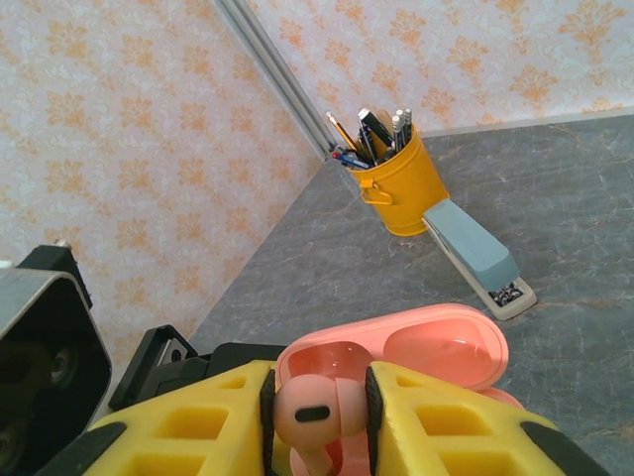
In the comparison between the surface at (x=297, y=220) and the surface at (x=538, y=97), the closer to the camera is the surface at (x=538, y=97).
Comparing how far the surface at (x=510, y=431) and the surface at (x=86, y=170) are from the camera, the nearer is the surface at (x=510, y=431).
Of the surface at (x=502, y=54) and the surface at (x=139, y=334), the camera is closer to the surface at (x=502, y=54).
The camera is separated from the surface at (x=444, y=301) by 408 mm.
